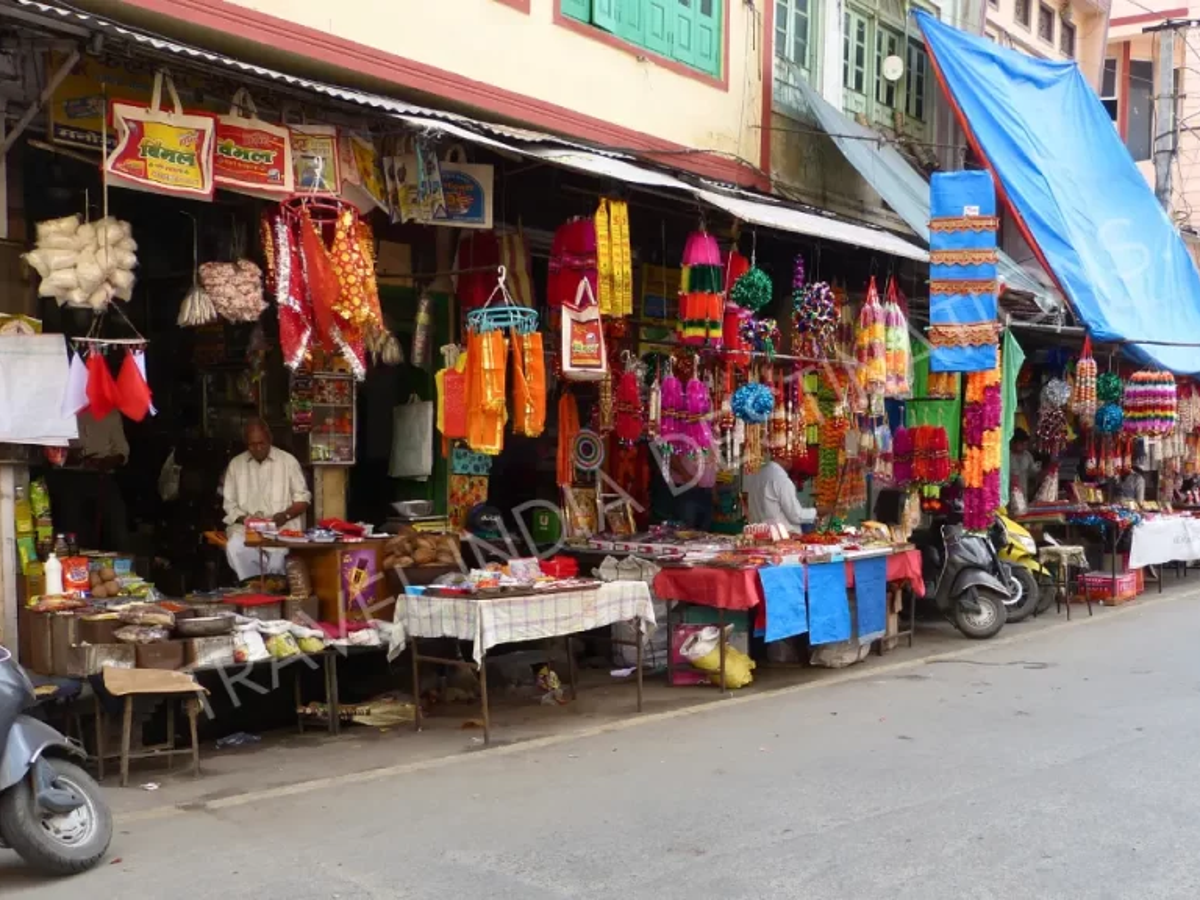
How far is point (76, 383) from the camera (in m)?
6.578
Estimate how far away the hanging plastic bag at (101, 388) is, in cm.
666.0
